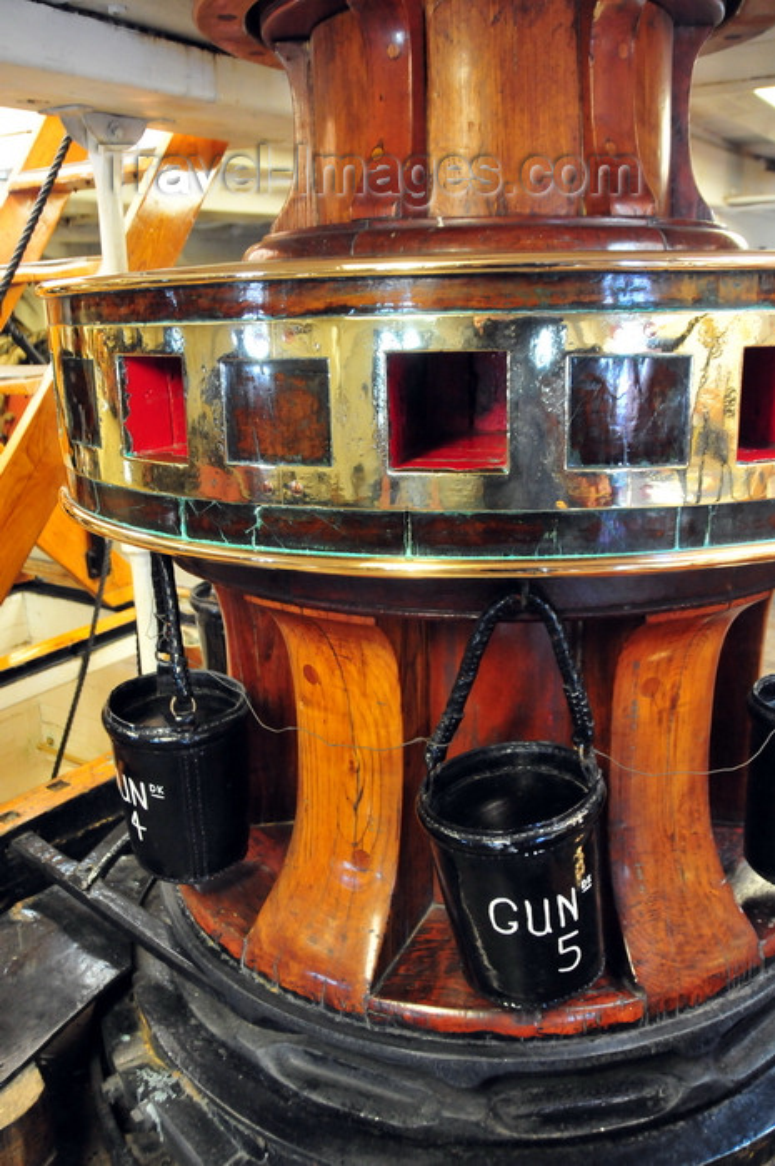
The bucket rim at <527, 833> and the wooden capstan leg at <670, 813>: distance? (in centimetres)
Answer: Approximately 52 cm.
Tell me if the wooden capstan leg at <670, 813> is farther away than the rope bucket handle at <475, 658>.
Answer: Yep.
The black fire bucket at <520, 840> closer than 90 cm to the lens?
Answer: Nope.
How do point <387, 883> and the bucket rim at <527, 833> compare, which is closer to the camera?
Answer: The bucket rim at <527, 833>.
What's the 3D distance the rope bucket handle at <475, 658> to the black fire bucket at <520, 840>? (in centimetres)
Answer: Approximately 25 cm.
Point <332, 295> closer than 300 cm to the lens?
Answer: Yep.
